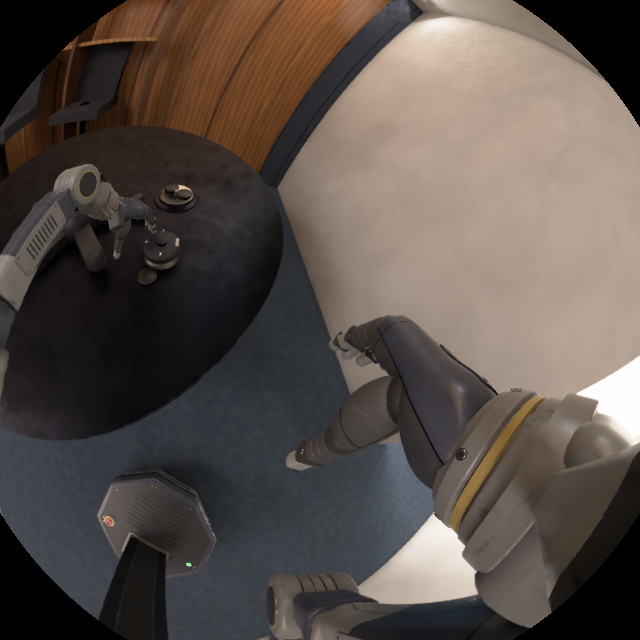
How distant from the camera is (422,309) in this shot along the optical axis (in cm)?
111.0

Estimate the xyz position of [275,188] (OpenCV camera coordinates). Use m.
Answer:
(-0.520, -1.536, 2.288)

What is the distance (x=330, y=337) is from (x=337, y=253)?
0.64 metres

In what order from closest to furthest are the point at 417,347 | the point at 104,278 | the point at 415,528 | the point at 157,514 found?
the point at 417,347 → the point at 104,278 → the point at 157,514 → the point at 415,528

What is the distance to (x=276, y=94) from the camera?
4.178ft

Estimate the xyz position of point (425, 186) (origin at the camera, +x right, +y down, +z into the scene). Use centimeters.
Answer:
(58.3, -73.8, 99.7)

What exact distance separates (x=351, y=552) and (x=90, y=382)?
1.75 meters

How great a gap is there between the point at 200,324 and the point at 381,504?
1743 mm

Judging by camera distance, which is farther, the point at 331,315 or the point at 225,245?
the point at 331,315

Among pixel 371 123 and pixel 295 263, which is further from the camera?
pixel 295 263

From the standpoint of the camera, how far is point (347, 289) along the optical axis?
1547mm

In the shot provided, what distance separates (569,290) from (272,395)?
1.61 metres

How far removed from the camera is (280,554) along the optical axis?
0.77 meters

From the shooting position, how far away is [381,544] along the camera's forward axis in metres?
1.05

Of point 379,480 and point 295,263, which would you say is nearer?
point 379,480

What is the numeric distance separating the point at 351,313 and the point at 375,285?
0.28 metres

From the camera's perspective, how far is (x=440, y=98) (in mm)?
745

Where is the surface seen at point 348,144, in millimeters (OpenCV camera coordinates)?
(226, -1389, 1395)

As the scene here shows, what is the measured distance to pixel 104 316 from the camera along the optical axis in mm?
320

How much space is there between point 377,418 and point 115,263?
0.61 meters

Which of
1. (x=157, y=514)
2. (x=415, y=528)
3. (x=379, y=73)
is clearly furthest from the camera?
(x=415, y=528)

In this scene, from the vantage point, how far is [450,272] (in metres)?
0.97

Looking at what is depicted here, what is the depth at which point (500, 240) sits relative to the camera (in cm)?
73.9
